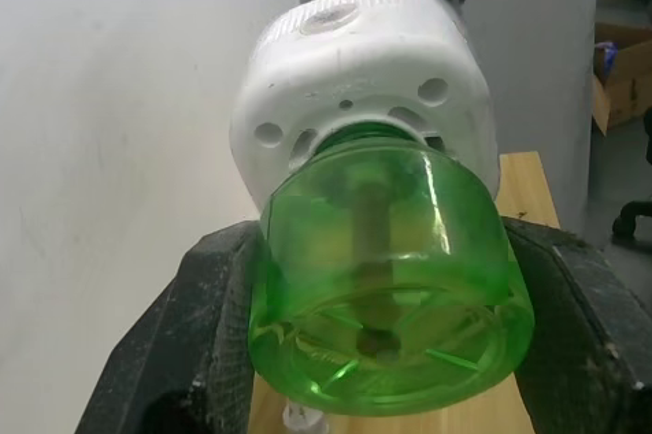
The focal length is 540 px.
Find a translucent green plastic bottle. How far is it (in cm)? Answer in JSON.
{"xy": [392, 305], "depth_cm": 7.4}
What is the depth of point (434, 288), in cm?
7.1
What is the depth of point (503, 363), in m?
0.080
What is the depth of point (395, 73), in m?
0.097
